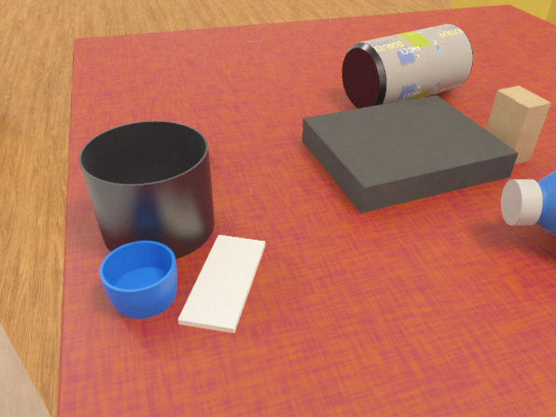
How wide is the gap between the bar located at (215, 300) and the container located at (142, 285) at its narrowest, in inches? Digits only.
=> 0.3
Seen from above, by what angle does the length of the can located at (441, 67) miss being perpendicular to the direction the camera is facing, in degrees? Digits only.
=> 31
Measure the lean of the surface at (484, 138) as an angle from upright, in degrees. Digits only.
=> 90
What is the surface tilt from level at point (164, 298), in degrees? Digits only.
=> 82
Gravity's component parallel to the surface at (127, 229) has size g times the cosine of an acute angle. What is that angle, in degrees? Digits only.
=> 1
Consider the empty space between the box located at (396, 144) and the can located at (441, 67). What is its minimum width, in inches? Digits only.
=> 0.3
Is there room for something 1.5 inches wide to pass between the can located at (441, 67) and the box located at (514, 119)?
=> Yes.
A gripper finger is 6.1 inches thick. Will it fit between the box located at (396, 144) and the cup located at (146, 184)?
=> No.
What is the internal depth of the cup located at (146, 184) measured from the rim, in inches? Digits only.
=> 2.3
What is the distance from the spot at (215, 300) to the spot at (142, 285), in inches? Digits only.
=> 1.8
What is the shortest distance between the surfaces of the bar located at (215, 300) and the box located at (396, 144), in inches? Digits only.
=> 3.1
